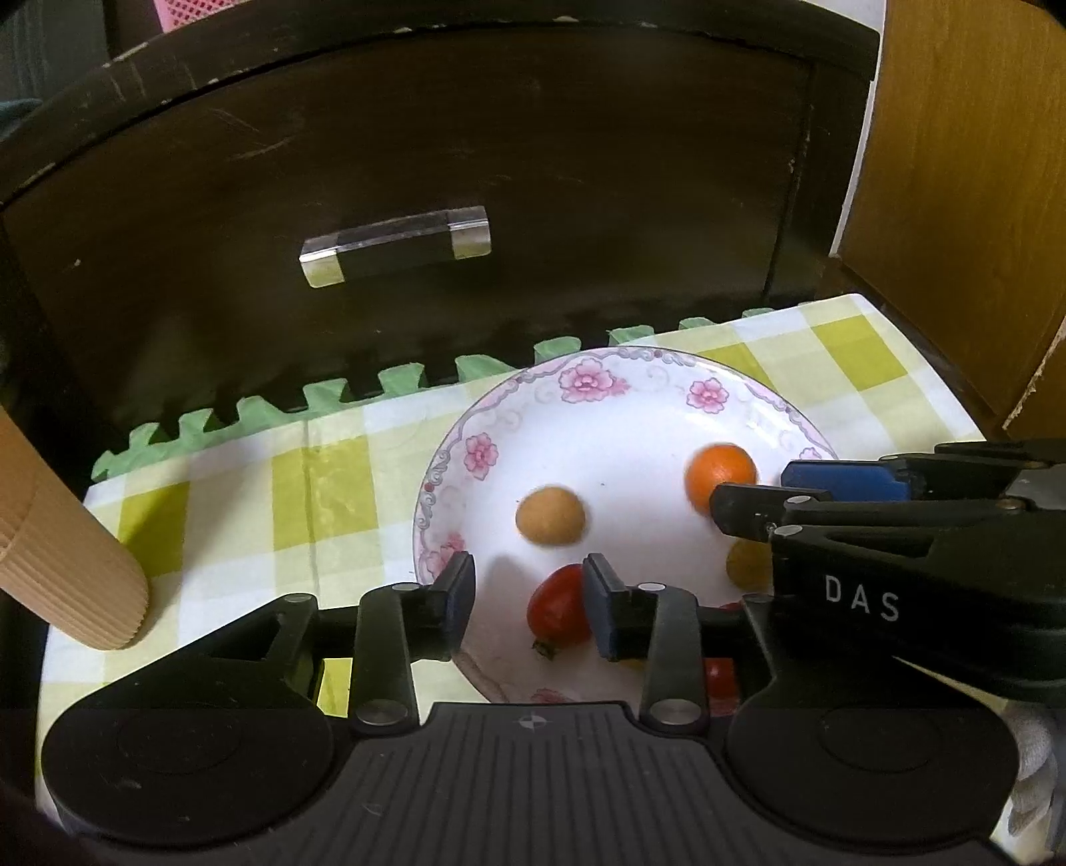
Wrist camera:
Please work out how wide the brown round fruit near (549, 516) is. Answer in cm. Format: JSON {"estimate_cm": 3.0}
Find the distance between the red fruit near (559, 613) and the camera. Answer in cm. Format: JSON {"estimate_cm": 16.8}
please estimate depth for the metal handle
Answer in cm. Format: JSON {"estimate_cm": 21.1}
